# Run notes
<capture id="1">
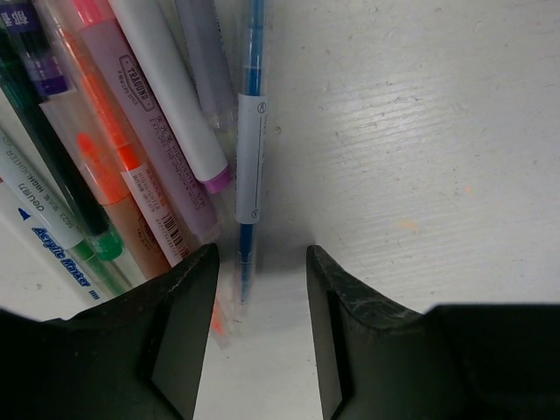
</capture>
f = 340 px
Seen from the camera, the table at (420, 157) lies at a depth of 5.1 inches.
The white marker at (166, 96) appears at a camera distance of 4.3 inches.
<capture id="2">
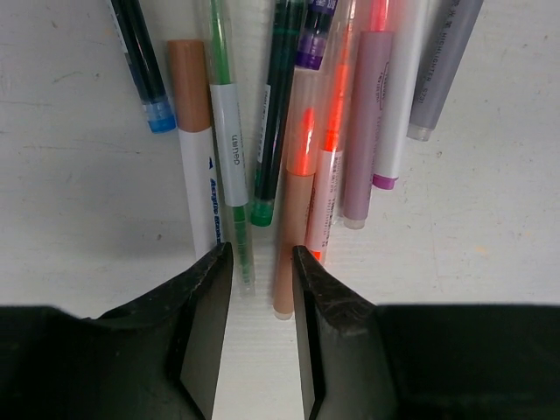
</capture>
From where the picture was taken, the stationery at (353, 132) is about 5.4 inches away.
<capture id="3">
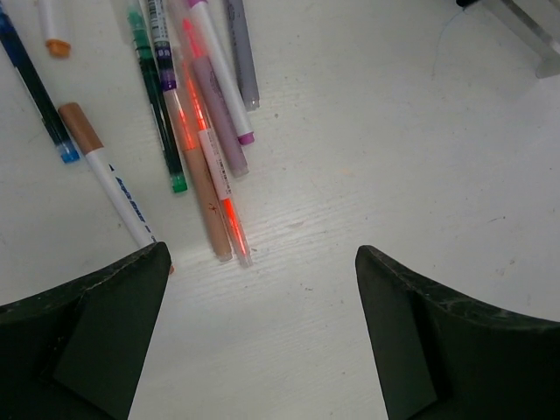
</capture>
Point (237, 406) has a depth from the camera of 10.6 inches.
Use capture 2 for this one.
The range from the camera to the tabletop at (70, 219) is 5.7 inches.
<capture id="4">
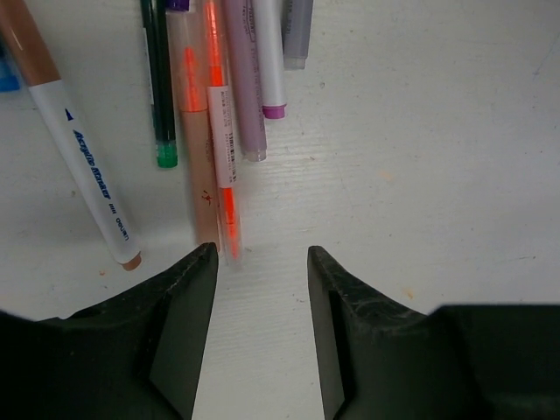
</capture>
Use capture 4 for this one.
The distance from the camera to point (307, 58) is 6.6 inches.
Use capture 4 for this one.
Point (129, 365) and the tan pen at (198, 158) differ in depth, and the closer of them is point (129, 365).
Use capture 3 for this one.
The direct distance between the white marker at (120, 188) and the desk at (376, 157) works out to 7.6 inches.
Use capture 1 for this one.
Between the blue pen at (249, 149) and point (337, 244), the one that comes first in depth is the blue pen at (249, 149).
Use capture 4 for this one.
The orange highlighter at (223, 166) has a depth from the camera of 6.6 inches.
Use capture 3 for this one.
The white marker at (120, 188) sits 8.7 inches from the camera.
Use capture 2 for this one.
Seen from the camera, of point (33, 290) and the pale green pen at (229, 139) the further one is point (33, 290).
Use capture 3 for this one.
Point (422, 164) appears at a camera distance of 11.5 inches.
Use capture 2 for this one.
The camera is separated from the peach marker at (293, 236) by 6.1 inches.
